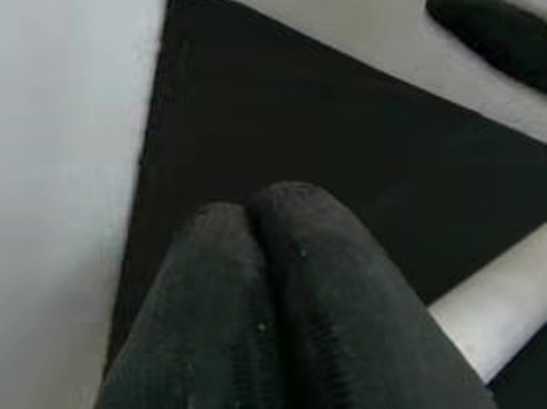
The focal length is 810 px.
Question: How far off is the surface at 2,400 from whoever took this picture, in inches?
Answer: Its depth is about 3 inches.

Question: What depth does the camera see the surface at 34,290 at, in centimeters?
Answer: It's about 8 centimeters away.

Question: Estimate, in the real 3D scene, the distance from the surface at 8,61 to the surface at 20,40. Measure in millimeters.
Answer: Close to 2 millimeters.

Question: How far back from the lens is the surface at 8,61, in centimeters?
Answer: It's about 7 centimeters away.

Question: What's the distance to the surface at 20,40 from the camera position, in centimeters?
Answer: Depth: 7 centimeters.

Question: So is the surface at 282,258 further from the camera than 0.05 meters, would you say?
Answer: yep

